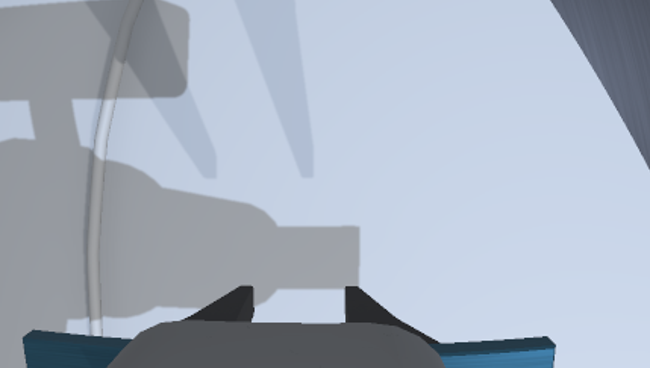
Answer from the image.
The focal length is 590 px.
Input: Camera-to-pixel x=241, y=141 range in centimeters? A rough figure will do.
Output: 20 centimetres
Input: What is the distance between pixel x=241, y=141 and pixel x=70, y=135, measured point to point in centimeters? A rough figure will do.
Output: 6 centimetres
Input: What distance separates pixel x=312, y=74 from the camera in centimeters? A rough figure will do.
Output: 19 centimetres
